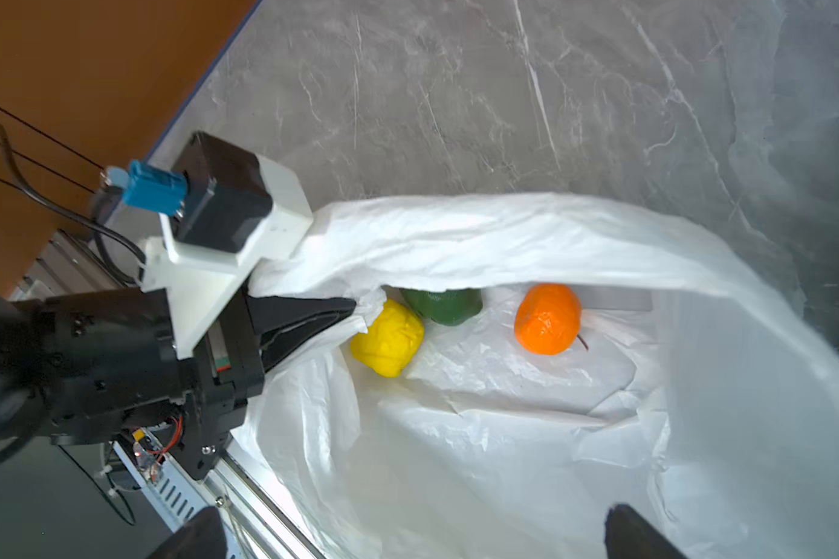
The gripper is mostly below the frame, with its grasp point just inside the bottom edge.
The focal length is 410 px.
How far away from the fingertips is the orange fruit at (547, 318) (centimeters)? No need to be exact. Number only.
29
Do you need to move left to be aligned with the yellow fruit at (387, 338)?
Yes.
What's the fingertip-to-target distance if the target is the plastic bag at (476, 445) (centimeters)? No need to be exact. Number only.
30
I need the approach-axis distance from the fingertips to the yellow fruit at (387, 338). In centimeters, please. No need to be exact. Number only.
26
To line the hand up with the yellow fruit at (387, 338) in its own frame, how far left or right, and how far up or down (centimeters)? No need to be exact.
left 3, down 11
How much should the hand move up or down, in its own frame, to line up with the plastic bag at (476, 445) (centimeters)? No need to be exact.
down 20
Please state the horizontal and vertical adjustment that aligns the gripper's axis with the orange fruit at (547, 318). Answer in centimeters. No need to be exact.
right 11, down 8
